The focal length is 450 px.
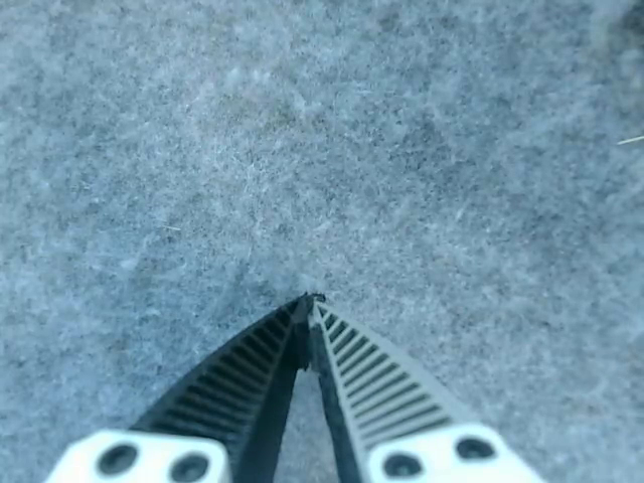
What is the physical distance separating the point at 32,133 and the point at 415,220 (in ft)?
0.433

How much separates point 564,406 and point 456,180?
0.068 metres

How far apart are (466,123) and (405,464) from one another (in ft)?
0.316

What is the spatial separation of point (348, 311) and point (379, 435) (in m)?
0.055

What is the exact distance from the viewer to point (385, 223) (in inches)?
5.28

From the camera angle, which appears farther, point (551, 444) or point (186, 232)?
point (186, 232)

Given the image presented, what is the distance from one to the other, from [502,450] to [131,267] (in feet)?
0.390

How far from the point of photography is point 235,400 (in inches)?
3.62

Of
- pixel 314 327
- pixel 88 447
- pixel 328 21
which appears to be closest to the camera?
pixel 88 447

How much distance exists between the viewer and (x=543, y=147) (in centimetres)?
12.9

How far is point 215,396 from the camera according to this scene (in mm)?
92

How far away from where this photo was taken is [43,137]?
15.5 cm

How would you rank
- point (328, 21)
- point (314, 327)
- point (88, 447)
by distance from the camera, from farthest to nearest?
point (328, 21), point (314, 327), point (88, 447)

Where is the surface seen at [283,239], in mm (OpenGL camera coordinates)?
(-12, 1, -139)

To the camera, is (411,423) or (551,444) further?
(551,444)

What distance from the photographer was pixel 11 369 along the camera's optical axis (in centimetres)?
15.0

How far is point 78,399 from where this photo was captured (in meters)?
0.145

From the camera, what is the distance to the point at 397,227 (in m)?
0.133

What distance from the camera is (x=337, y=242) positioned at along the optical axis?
0.136 metres

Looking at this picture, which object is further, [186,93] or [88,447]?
[186,93]

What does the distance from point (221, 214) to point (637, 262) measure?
0.119m

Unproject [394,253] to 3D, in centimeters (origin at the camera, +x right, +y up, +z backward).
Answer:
(2.2, -0.3, -13.3)

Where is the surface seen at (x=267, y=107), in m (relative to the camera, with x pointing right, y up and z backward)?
(-0.017, 0.042, -0.143)
